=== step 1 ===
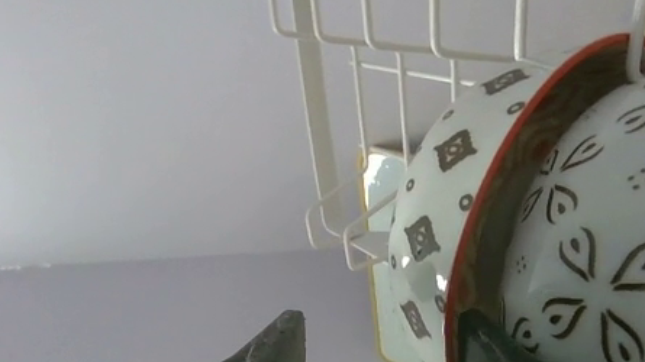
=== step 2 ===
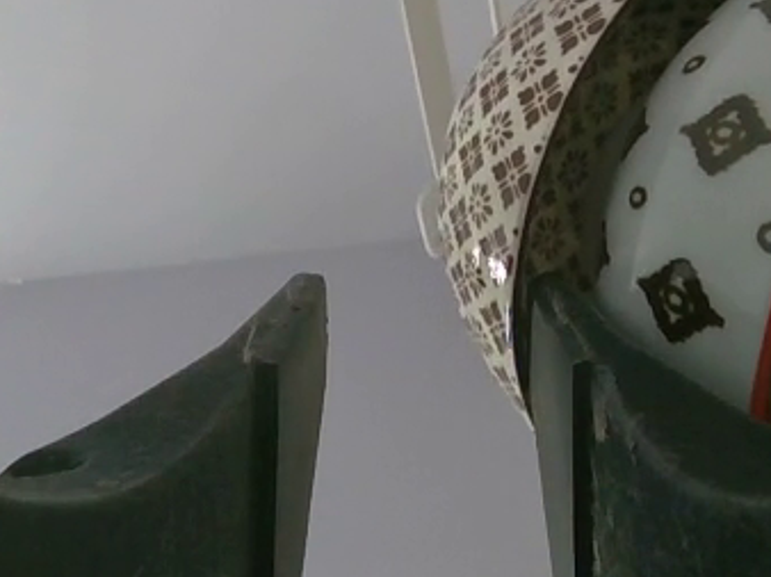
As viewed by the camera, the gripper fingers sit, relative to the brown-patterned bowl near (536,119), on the left.
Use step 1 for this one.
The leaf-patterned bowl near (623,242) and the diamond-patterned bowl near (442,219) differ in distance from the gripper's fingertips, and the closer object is the diamond-patterned bowl.
